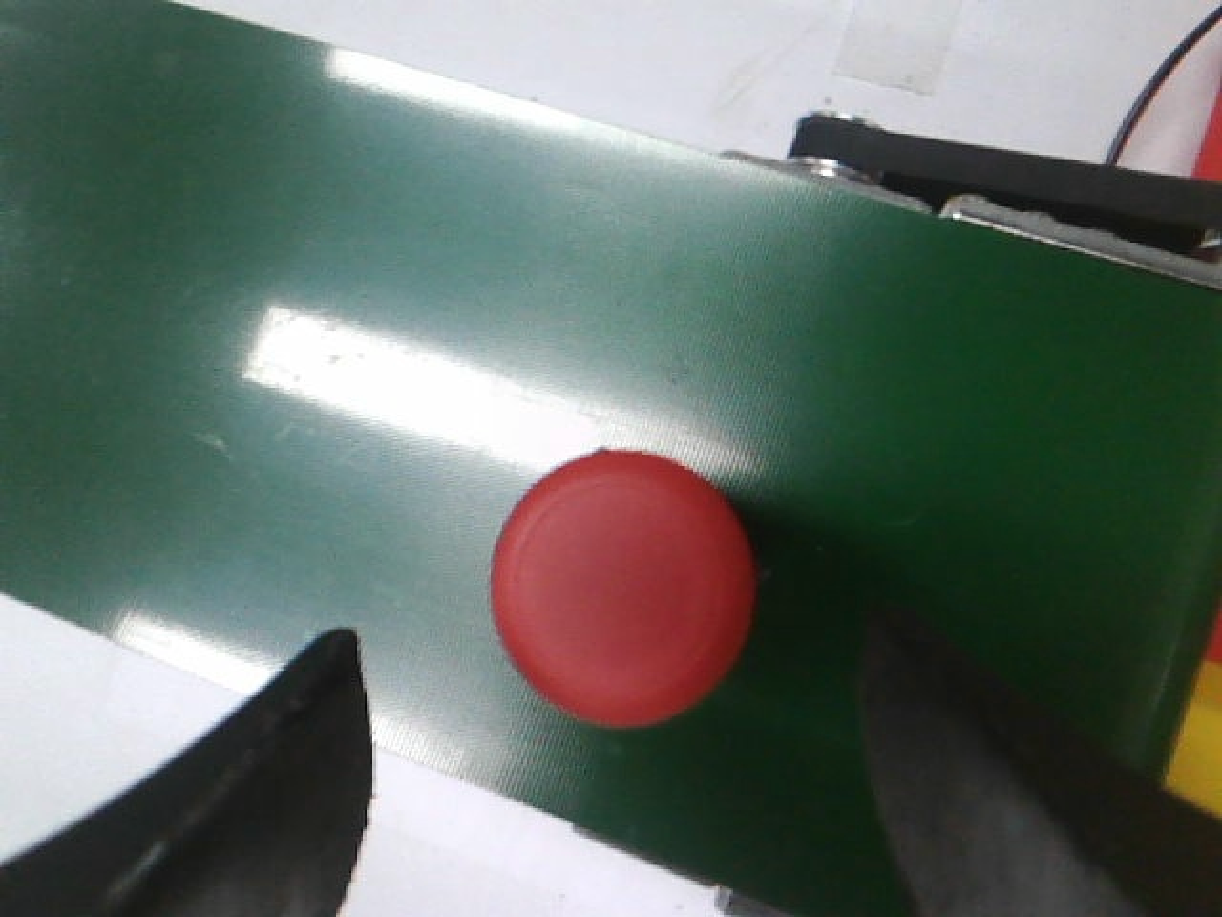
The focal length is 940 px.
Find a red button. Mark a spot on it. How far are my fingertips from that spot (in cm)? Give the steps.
Where the fingertips would meet: pixel (628, 694), depth ≈ 11.7 cm
Red button: pixel (621, 564), depth ≈ 14.6 cm
Forward = object depth - fingertip depth = 14.6 - 11.7 = 2.9 cm
Right of the fingertips ≈ 0.0 cm
Down from the fingertips ≈ -1.2 cm
Straight-line distance = √(forward² + right² + down²) = √(2.9² + 0.0² + (-1.2)²) = 3.1 cm
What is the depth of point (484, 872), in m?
0.276
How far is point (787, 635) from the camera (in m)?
0.202
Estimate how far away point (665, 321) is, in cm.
21.1
